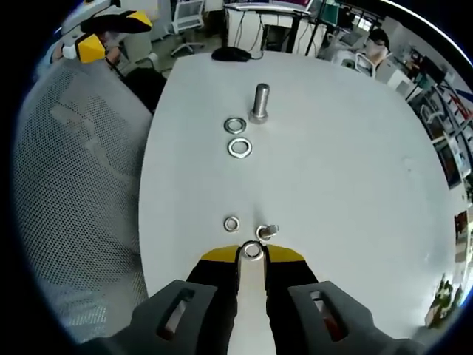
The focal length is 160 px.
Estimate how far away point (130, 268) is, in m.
0.146
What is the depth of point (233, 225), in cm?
17.9
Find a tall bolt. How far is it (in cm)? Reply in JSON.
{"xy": [259, 115], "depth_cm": 23.5}
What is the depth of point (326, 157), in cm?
22.9
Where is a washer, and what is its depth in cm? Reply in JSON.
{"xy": [240, 155], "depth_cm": 21.7}
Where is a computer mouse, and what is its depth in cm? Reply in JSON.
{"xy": [225, 53], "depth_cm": 32.6}
